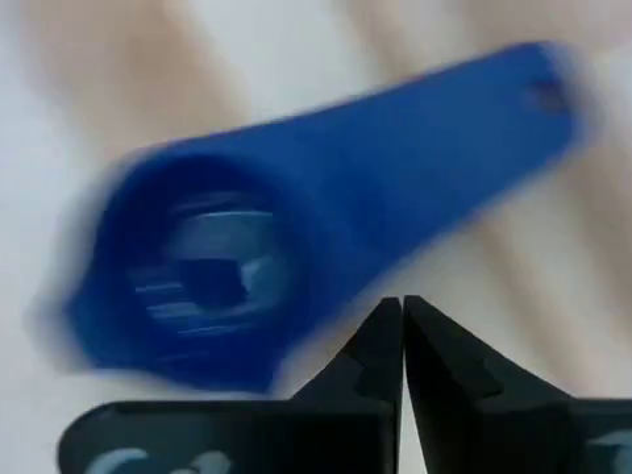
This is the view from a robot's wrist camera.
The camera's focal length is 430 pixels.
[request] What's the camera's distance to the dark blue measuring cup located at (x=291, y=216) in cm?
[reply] 10.4
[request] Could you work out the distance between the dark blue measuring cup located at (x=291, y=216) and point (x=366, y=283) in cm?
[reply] 2.5
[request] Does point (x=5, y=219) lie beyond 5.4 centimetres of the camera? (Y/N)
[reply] Y
